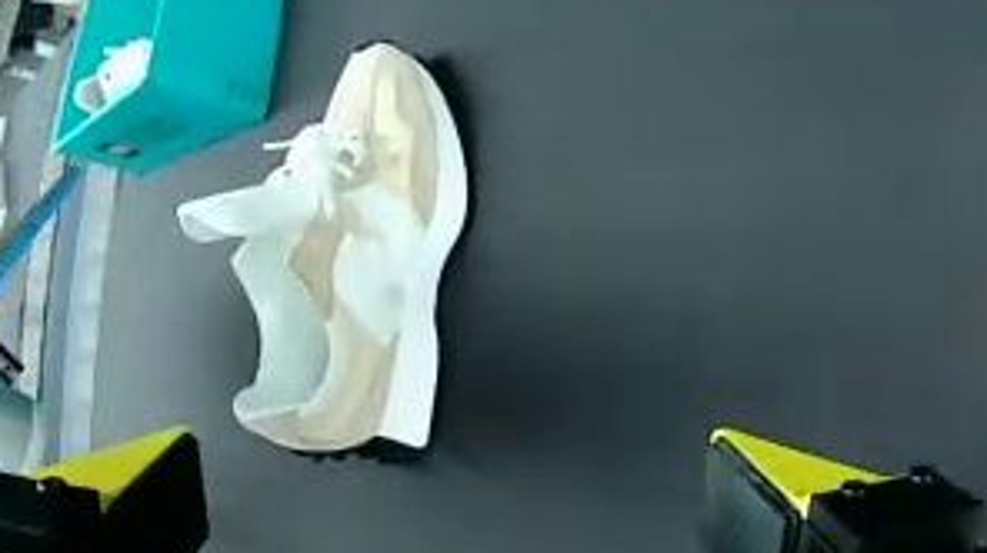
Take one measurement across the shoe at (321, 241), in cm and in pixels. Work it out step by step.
Physical span ≈ 21.1 cm
Opposite edges: (321, 121), (321, 451)
Span in the image = 451 − 121 = 330 px
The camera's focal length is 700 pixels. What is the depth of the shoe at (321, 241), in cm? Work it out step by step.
Distance = focal length × physical span / span in the image = 700 × 21.1 / 330 = 44.8 cm
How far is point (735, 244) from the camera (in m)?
0.333
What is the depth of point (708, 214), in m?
0.347
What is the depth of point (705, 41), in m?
0.368
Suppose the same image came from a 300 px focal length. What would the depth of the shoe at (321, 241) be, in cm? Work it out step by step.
Distance = focal length × physical span / span in the image = 300 × 21.1 / 330 = 19.2 cm
